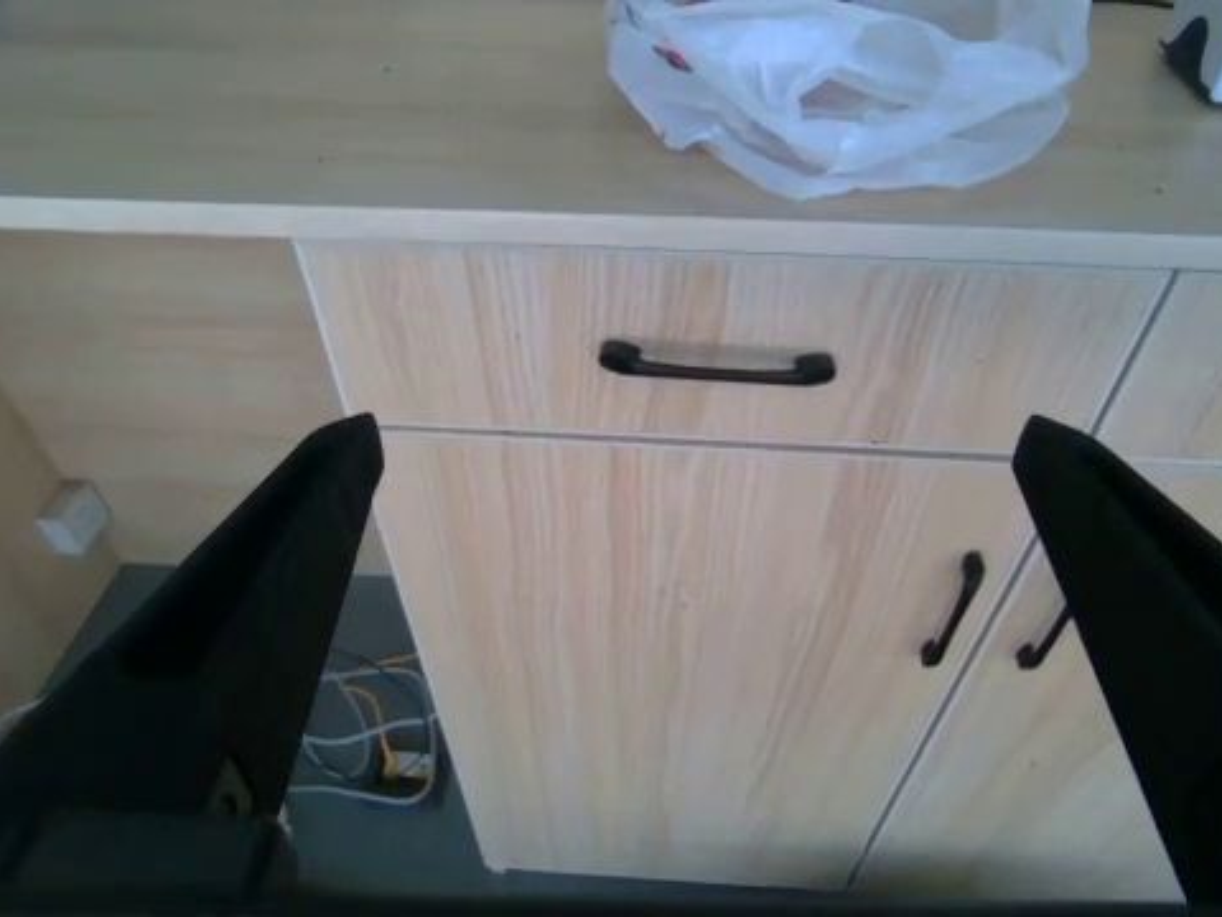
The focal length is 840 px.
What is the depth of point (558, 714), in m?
0.756
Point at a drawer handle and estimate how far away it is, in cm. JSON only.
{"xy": [810, 370], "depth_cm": 45.8}
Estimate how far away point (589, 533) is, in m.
0.577
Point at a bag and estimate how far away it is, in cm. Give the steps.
Pixel: (874, 92)
Opposite edges: (630, 99), (1065, 99)
Size in the image = 1065 − 630 = 435 px
Physical size ≈ 22.0 cm
Distance from the camera = focal length × physical size ÷ size in the image = 840 × 22.0 ÷ 435 = 42.5 cm
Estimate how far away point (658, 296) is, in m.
0.441
